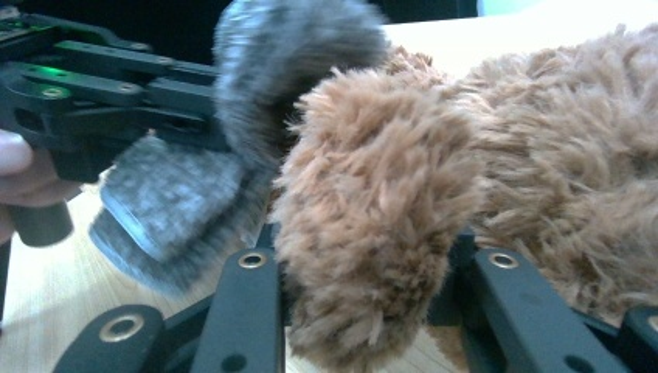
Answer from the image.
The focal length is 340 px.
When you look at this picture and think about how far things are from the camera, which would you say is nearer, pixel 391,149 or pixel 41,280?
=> pixel 391,149
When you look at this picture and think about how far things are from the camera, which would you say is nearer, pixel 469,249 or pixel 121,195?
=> pixel 469,249
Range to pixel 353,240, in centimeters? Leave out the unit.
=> 6.6
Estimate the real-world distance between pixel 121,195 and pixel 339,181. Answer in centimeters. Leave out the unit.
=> 10.9
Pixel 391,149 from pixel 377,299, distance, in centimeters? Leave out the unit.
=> 3.0
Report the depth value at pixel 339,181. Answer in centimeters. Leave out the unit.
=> 7.1
